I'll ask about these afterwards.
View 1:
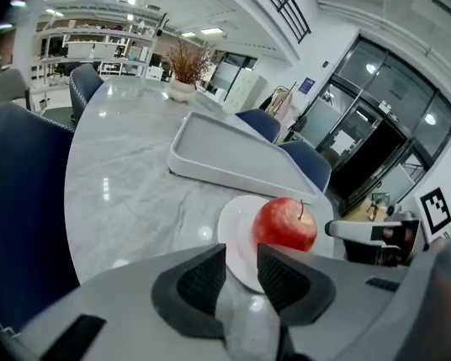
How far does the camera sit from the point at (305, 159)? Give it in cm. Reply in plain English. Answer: Maybe 66.8 cm.
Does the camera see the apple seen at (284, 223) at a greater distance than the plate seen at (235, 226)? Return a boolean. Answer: false
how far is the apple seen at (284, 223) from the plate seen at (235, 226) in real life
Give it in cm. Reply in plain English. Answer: That's roughly 7.1 cm.
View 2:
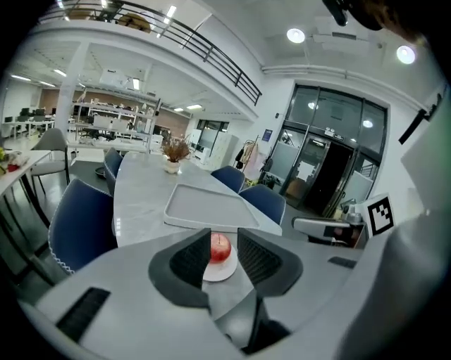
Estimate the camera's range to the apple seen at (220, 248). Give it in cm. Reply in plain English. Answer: I'd say 22.4 cm.
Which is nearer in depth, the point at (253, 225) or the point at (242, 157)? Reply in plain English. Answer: The point at (253, 225) is closest.
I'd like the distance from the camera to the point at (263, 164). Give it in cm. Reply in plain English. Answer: 323.6 cm from the camera.
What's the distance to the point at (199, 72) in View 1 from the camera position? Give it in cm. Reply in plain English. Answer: 43.0 cm.
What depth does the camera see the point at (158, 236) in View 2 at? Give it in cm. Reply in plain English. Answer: 25.5 cm, roughly.
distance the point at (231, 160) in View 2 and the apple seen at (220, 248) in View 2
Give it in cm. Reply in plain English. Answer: Approximately 451.0 cm.
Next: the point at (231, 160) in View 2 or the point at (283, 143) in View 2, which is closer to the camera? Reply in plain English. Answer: The nearer one is the point at (283, 143) in View 2.
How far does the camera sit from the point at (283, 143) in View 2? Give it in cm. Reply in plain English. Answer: About 346.4 cm.
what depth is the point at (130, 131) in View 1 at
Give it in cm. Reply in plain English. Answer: The camera is 23.8 cm from the point at (130, 131) in View 1.
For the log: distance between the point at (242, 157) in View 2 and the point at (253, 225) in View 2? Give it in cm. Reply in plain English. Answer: 333.4 cm or so.
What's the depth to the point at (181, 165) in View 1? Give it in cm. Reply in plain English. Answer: Roughly 19.5 cm from the viewpoint.
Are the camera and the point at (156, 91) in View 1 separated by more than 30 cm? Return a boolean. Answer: true
